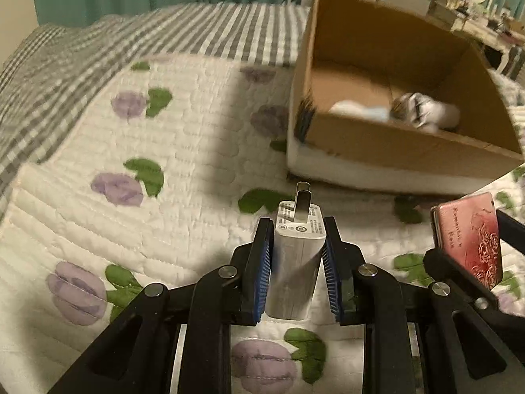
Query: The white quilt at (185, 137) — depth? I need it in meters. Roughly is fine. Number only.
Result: 0.22
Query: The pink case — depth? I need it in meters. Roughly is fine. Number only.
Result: 0.12
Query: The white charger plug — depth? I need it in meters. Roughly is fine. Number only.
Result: 0.10
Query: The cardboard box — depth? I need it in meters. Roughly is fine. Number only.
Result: 0.15
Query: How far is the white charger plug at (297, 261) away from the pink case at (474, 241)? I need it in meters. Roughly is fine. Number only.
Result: 0.11
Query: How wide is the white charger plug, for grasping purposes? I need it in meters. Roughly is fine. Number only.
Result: 0.02
